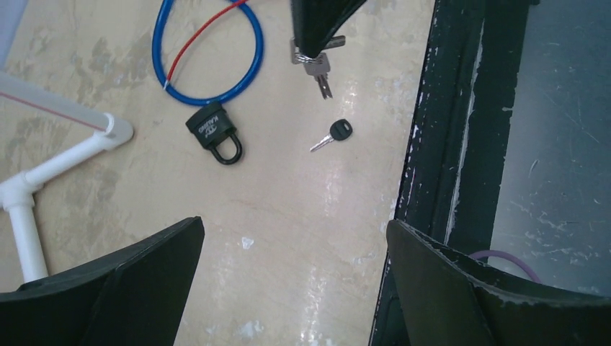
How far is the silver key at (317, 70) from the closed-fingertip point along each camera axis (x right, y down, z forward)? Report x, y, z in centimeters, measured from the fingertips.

(1.3, -10.2, 8.0)

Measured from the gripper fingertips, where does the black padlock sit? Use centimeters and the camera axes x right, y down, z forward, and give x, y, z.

(-12.8, -9.2, 27.5)

